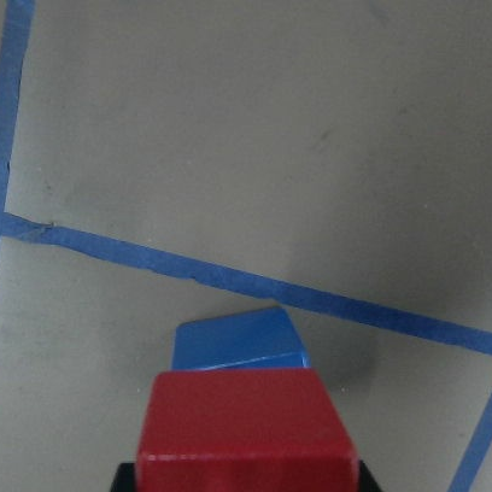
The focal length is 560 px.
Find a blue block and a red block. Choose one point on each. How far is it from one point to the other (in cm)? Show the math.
Blue block: pixel (240, 344), depth ≈ 21.2 cm
Red block: pixel (246, 463), depth ≈ 12.5 cm
Gap across the image ≈ 1.9 cm
Depth gap = 21.2 − 12.5 = 8.7 cm
Straight-line distance = √(gap across the image² + depth gap²) = √(1.9² + 8.7²) = 8.9 cm
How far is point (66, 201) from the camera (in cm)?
22.9
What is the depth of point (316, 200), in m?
0.230
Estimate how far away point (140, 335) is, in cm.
24.6
